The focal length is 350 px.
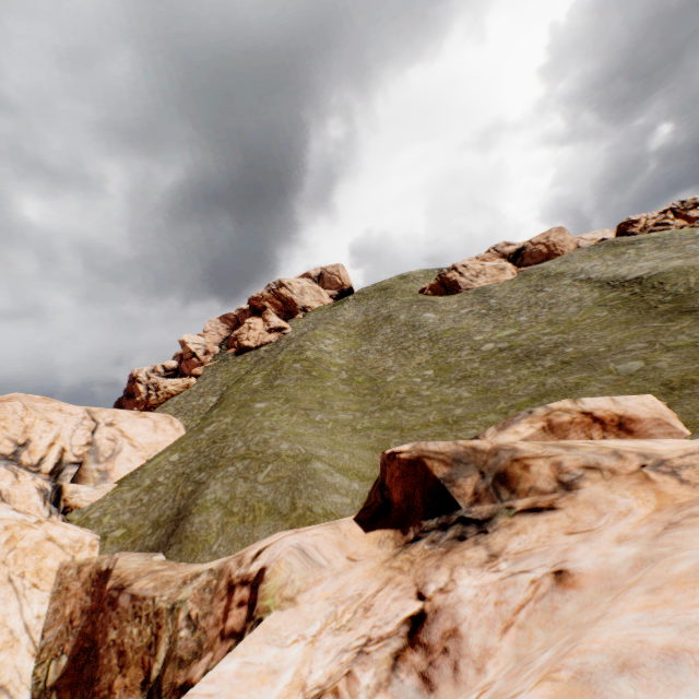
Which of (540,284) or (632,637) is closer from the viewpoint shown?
(632,637)

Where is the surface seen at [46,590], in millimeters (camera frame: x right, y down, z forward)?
(-12080, 9598, 13930)

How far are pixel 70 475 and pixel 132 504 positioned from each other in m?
4.85

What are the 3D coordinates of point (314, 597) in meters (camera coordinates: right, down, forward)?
(-0.88, 6.15, 8.66)

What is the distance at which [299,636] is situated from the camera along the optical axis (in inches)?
284

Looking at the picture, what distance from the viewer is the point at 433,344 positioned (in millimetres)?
36906

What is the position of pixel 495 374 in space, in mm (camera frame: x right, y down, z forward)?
(10541, 1776, 25266)

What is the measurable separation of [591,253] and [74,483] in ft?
189

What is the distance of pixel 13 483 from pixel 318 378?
857 inches

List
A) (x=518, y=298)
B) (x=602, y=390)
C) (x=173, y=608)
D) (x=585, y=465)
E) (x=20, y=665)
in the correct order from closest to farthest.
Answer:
(x=585, y=465) → (x=173, y=608) → (x=20, y=665) → (x=602, y=390) → (x=518, y=298)

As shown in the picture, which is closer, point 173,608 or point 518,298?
point 173,608

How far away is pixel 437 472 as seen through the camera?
11227 mm

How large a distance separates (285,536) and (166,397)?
192ft

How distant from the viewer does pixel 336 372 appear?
115 feet

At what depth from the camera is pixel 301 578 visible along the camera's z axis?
9469 millimetres

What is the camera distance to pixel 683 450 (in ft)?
24.9

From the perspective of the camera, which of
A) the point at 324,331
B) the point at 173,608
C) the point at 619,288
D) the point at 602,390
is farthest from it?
the point at 324,331

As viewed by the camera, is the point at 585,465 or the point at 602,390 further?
the point at 602,390

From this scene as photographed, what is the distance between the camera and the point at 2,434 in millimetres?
19469

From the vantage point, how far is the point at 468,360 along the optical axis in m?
29.7

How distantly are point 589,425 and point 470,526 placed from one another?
678 cm

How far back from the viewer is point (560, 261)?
48500 millimetres

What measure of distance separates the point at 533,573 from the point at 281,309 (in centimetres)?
7744
